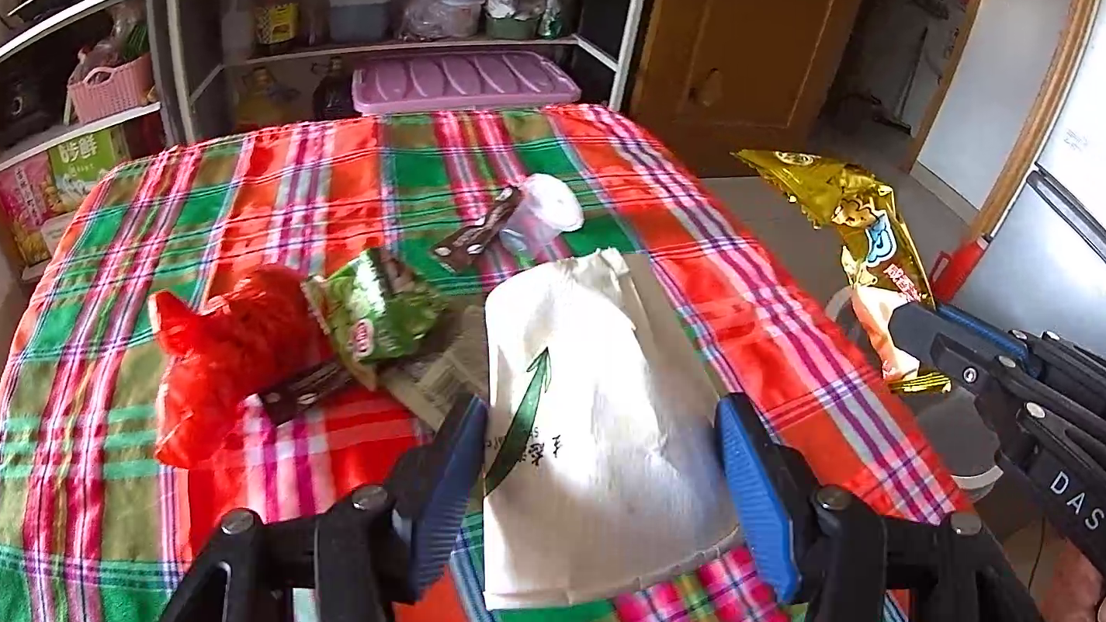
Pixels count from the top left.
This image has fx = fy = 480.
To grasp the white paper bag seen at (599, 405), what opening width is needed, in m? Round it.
roughly 0.05 m
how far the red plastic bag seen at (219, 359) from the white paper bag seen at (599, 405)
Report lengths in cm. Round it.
roughly 16 cm
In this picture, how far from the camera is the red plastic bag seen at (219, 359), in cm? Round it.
The red plastic bag seen at (219, 359) sits about 14 cm away.
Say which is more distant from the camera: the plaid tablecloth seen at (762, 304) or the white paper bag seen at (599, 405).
The more distant is the plaid tablecloth.
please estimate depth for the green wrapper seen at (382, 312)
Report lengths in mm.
It's 194 mm away.
